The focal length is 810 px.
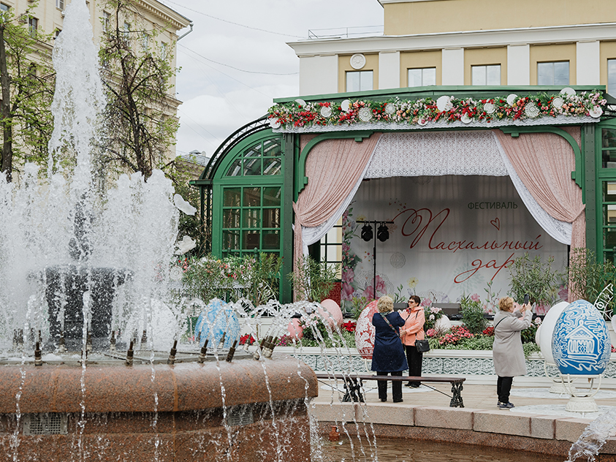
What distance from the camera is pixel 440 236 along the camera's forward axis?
838 inches

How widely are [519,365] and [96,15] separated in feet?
136

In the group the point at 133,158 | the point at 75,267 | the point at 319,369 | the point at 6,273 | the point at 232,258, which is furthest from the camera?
the point at 133,158

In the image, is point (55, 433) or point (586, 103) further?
point (586, 103)

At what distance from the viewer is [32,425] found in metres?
4.71

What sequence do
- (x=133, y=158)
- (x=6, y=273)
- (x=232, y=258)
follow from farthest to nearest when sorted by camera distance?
(x=133, y=158)
(x=232, y=258)
(x=6, y=273)

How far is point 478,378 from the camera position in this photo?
1411 centimetres

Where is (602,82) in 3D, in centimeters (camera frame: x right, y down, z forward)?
(1258, -635, 3437)

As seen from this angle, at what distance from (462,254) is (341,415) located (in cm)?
1139

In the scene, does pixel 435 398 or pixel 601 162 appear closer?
pixel 435 398

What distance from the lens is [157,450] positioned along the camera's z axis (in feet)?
15.5

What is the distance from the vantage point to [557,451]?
8.73 metres

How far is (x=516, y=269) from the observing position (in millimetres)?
17151

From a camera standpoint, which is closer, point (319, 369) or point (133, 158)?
point (319, 369)

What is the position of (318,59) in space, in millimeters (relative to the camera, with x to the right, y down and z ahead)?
(483, -8028, 38005)

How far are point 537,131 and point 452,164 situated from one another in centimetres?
193

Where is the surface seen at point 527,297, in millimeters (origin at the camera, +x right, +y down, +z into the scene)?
(4328, 1315, 15892)

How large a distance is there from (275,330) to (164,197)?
496 inches

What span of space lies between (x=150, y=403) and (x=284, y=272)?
13.8 m

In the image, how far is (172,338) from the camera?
10966 millimetres

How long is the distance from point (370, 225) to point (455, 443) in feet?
41.2

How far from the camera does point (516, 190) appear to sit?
60.6ft

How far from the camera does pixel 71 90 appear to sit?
11.7m
